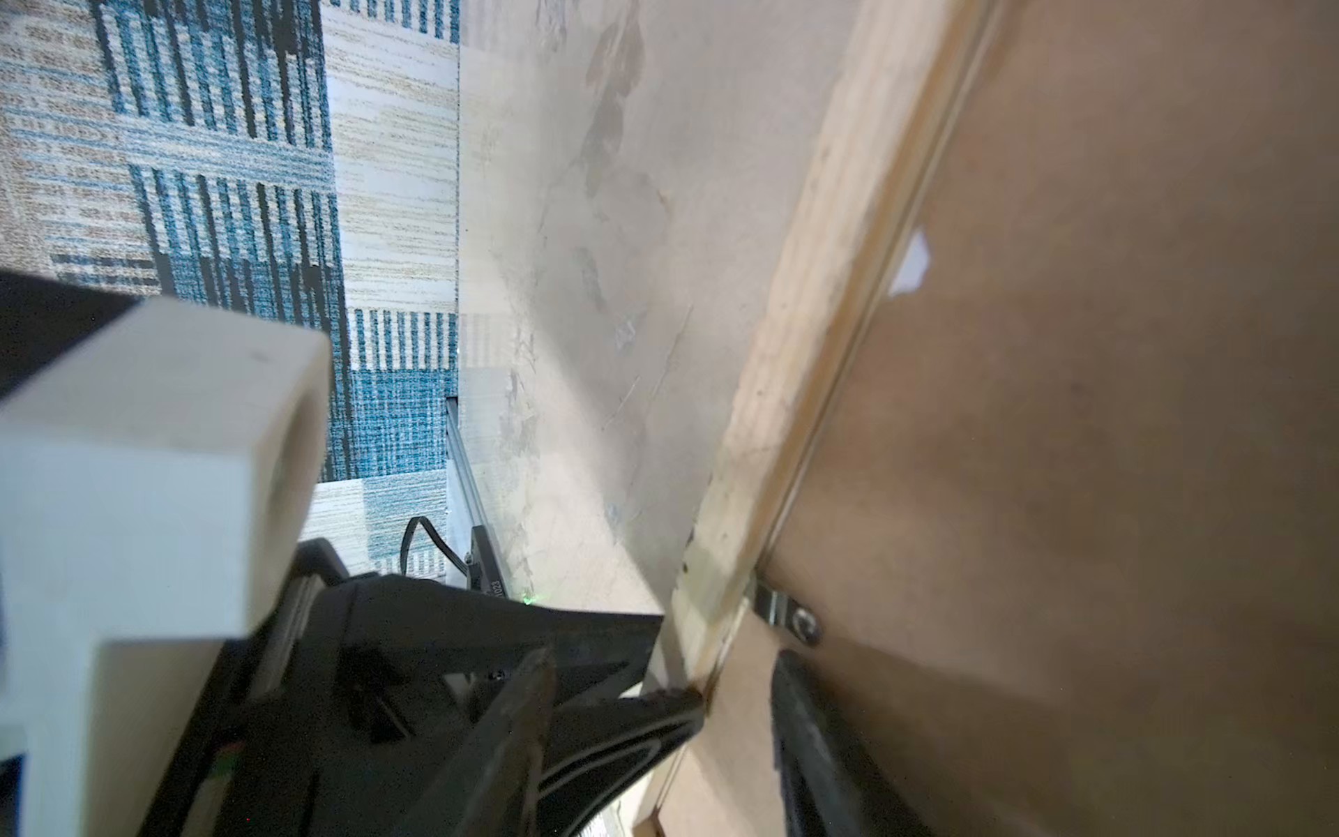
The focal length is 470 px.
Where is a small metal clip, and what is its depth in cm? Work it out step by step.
Location: (778, 608)
Opposite edges: (748, 591), (821, 634)
Size in the image = sqrt((821 - 748)**2 + (634 - 591)**2) = 85 px
Real size ~ 1.8 cm
Distance from the camera = focal length * real size / size in the image = 470 * 1.8 / 85 = 10.0 cm
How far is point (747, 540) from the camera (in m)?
0.096
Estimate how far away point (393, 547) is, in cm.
67.3
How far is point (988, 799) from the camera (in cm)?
6.3
